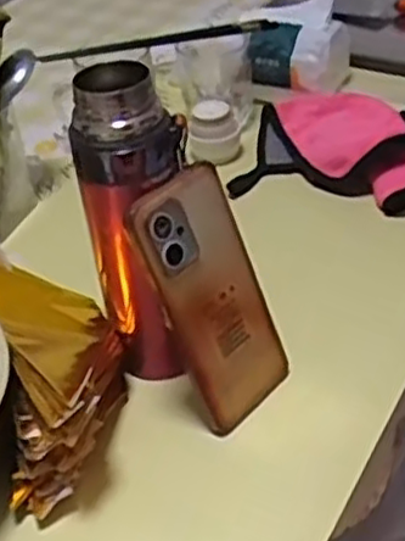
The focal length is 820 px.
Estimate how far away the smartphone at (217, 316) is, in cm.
51.6
